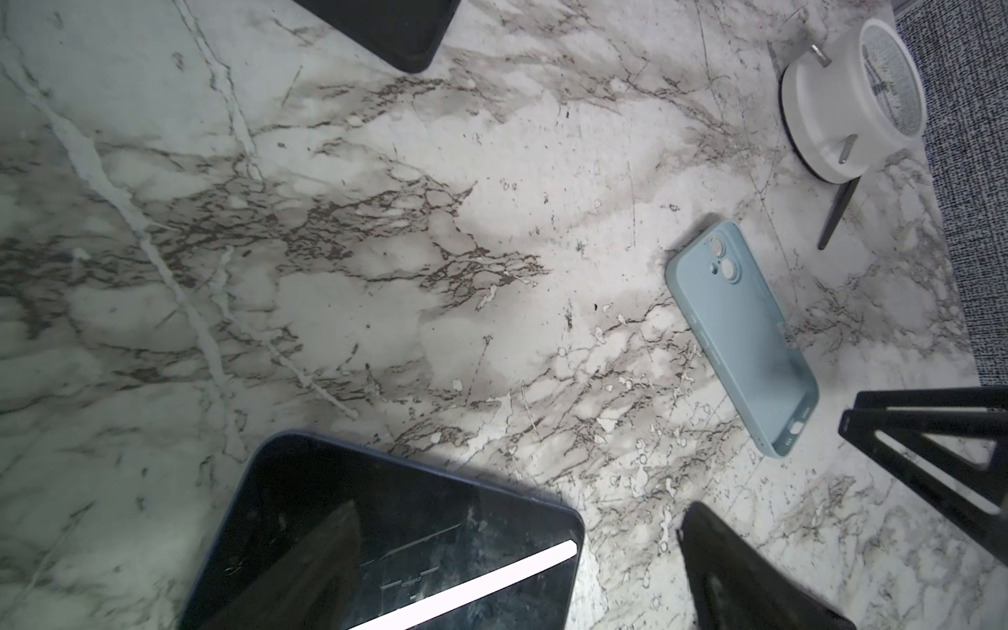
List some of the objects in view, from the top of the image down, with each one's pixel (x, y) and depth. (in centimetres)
1. light blue phone case: [721, 290], 24.8 cm
2. black tablet: [316, 532], 8.1 cm

